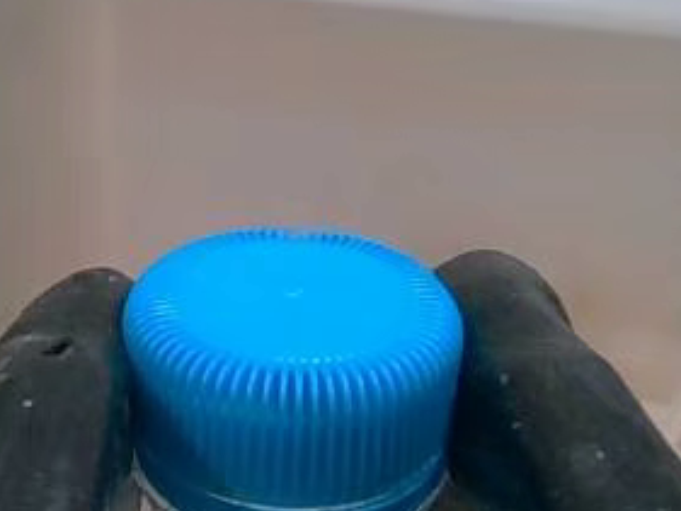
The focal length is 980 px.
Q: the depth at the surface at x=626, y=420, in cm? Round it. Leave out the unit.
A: 7
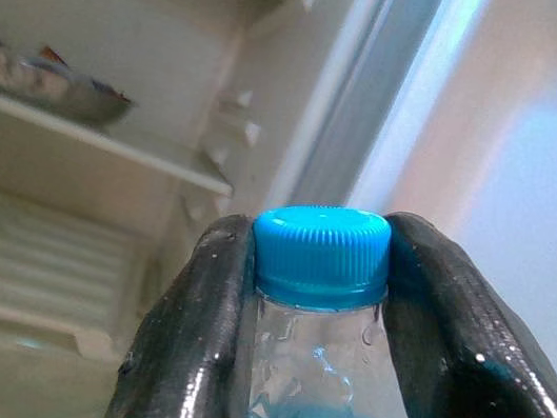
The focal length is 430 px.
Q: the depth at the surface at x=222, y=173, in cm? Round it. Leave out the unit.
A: 41
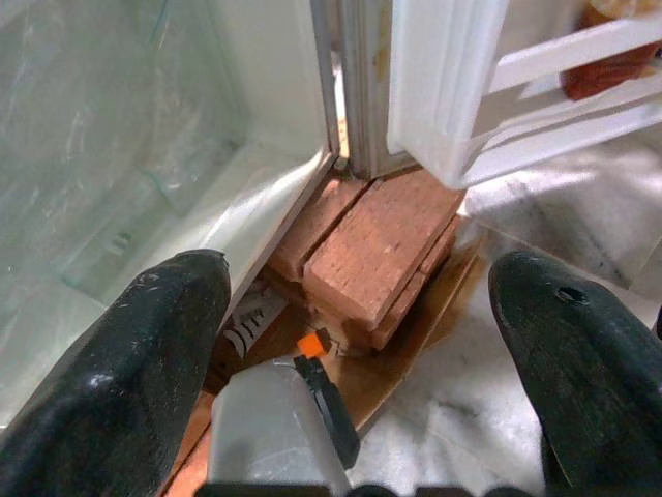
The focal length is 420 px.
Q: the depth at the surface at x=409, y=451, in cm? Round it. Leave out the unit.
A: 56
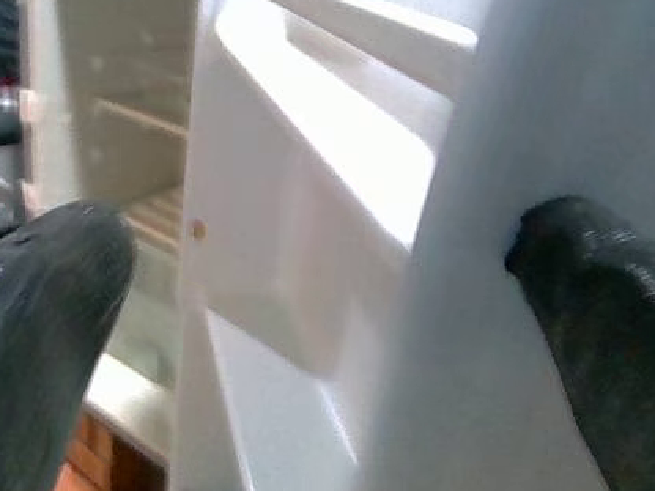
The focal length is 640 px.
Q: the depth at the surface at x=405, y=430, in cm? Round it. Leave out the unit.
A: 12
